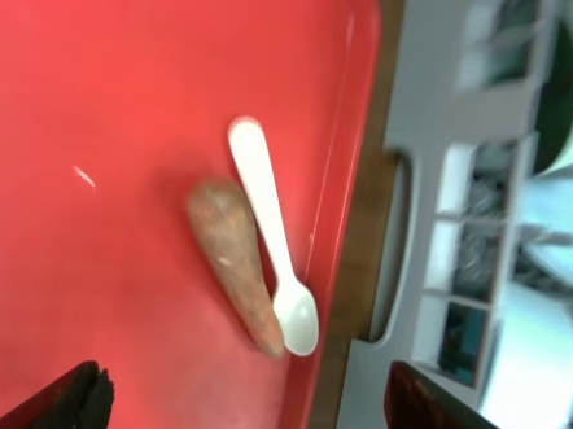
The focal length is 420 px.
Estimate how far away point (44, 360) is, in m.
0.213
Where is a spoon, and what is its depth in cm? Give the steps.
Location: (294, 305)
Edge pixels: (237, 118), (308, 352)
Apparent size = sqrt((308 - 237)^2 + (352 - 118)^2) = 245 px
Physical size: about 16.2 cm
Depth = focal length * physical size / apparent size = 420 * 16.2 / 245 = 27.8 cm
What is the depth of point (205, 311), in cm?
25.8
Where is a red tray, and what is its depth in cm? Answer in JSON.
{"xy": [33, 114], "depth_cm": 19.8}
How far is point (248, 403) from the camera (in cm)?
28.3
